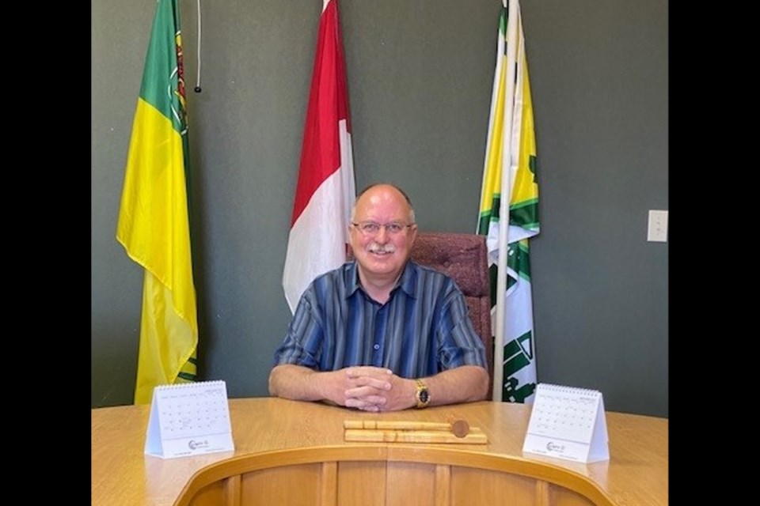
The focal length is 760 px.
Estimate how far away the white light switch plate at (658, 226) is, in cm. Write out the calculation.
Opposite edges: (658, 209), (657, 242)
Physical span ≈ 12.1 cm
Apparent span = √((658 - 657)² + (242 - 209)²) = 33 px
Distance from the camera = focal length · physical span / apparent span = 760 · 12.1 / 33 = 278.7 cm
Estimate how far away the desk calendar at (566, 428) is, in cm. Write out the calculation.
Opposite edges: (522, 445), (608, 445)
Physical span ≈ 16.2 cm
Apparent span = 608 - 522 = 86 px
Distance from the camera = focal length · physical span / apparent span = 760 · 16.2 / 86 = 143.2 cm
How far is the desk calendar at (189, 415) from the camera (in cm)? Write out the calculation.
Opposite edges: (146, 431), (232, 431)
Physical span ≈ 16.1 cm
Apparent span = 232 - 146 = 86 px
Distance from the camera = focal length · physical span / apparent span = 760 · 16.1 / 86 = 142.3 cm
